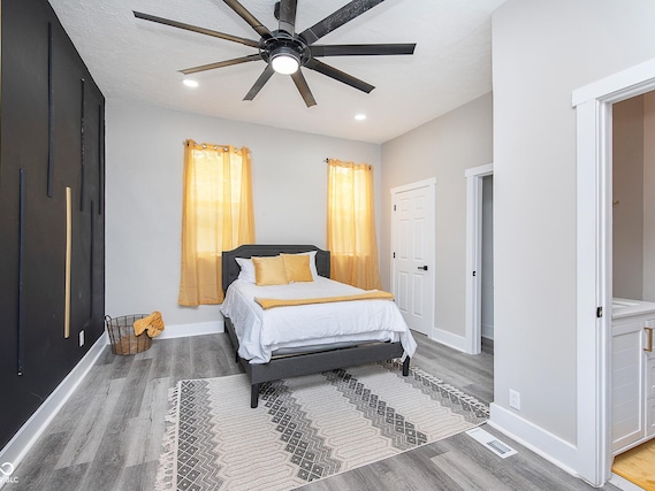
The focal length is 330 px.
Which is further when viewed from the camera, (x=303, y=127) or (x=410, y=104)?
(x=303, y=127)

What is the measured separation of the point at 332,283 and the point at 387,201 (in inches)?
75.7

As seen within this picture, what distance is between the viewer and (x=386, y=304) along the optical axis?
2.96 metres

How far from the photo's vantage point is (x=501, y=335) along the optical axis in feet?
7.08

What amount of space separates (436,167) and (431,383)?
2649 mm

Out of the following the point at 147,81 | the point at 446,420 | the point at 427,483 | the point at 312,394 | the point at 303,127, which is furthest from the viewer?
the point at 303,127

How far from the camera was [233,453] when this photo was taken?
1963 millimetres

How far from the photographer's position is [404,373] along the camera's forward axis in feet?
9.85

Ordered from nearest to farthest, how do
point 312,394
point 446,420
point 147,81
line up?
point 446,420 → point 312,394 → point 147,81

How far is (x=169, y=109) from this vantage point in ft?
14.0

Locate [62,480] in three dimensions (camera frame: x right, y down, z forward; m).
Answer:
(-1.35, 1.20, 1.74)

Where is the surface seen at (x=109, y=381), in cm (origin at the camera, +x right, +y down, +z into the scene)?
(-191, 120, 297)

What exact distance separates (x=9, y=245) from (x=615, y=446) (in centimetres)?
350

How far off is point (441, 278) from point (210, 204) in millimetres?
3166

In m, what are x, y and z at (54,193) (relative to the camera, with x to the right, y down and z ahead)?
(-1.99, -0.38, 2.48)

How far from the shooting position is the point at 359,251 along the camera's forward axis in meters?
5.25

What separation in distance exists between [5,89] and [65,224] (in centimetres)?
117

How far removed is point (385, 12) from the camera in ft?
7.65

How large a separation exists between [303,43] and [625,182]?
3086mm

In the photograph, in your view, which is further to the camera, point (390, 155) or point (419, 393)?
point (390, 155)

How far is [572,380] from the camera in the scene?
5.73ft

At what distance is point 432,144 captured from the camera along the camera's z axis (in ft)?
14.1

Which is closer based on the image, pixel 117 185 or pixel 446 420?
pixel 446 420
